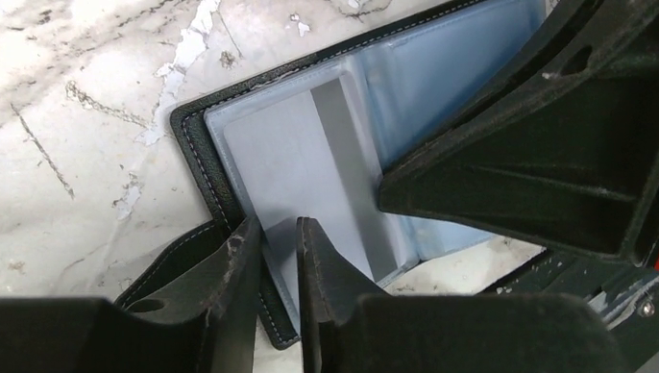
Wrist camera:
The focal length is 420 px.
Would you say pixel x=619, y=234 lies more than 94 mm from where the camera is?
yes
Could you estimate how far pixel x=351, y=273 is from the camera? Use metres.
Pixel x=351, y=273 sits about 0.094 m away.
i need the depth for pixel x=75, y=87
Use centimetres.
About 12.1 cm from the camera.
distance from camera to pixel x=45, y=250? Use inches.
Its depth is about 5.0 in.
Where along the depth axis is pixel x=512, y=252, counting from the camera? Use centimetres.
It's roughly 22.4 cm from the lens.
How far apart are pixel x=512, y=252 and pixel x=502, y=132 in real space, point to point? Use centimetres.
Around 11.2 cm.
